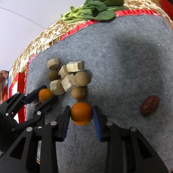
Comparing how far the spot at pixel (x=95, y=151) and the spot at pixel (x=25, y=147) are from the camera, the nearer is the spot at pixel (x=25, y=147).
Measured from the camera, the farther of the spot at pixel (x=72, y=52) and the spot at pixel (x=123, y=80) is the spot at pixel (x=72, y=52).
From where the picture was taken, the grey felt mat seen at (x=128, y=55) is about 10 cm away.
In camera coordinates, the spot at pixel (x=73, y=135) has a depth of 12 cm.
Looking through the camera, the spot at pixel (x=99, y=143) is about 10 cm away.
The camera sees the spot at pixel (x=94, y=52) at a depth of 13 cm.
A string stretched from the spot at pixel (x=72, y=52) to the spot at pixel (x=25, y=147) would measure 16 cm.
